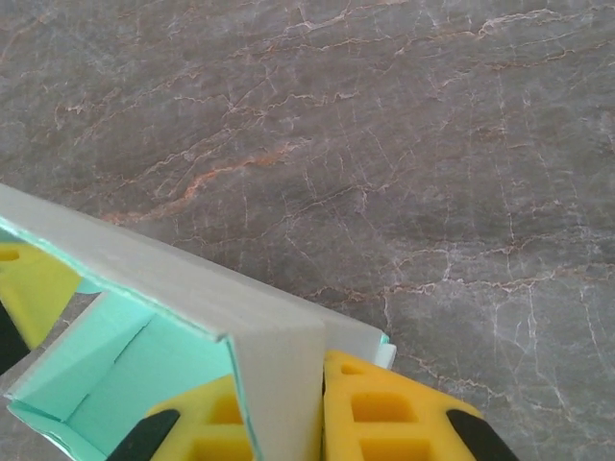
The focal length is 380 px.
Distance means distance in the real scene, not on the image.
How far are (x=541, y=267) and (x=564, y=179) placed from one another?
47 millimetres

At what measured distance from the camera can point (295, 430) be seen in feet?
0.210

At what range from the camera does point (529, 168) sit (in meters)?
0.196

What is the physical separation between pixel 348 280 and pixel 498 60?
15.4 centimetres

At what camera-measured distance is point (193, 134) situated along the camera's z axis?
0.930 feet

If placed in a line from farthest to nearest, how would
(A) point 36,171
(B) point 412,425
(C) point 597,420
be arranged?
(A) point 36,171 > (C) point 597,420 > (B) point 412,425

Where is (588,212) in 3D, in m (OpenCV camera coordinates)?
(0.136, -0.007, 0.182)

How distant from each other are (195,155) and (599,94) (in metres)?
0.250

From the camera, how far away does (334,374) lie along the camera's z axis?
3.01 inches

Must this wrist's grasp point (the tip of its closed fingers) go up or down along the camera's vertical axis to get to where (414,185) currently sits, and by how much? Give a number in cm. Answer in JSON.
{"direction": "up", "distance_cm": 5.9}

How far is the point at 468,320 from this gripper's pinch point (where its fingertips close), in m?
0.125

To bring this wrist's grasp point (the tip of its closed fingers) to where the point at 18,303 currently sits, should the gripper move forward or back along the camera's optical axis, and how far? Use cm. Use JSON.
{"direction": "forward", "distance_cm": 3.6}

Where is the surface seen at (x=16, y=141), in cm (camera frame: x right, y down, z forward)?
(-28.7, -8.4, 36.2)

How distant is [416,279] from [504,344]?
5.2cm

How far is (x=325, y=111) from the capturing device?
0.248m

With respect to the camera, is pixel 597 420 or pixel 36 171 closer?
pixel 597 420

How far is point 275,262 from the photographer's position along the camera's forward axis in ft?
0.772

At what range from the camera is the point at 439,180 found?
8.31 inches

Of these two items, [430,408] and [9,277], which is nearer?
[430,408]

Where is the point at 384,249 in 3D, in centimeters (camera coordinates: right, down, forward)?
(4.2, 1.2, 21.3)

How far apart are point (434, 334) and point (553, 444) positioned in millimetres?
67

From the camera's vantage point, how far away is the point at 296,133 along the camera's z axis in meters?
0.252

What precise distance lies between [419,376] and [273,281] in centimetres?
9.9

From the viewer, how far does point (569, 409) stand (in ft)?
0.549

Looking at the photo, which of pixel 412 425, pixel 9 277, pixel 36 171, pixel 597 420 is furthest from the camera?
pixel 36 171

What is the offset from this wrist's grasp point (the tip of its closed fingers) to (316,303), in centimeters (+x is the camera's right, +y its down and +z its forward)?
(0.3, 0.9, 12.6)

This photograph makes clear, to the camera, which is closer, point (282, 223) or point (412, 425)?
point (412, 425)
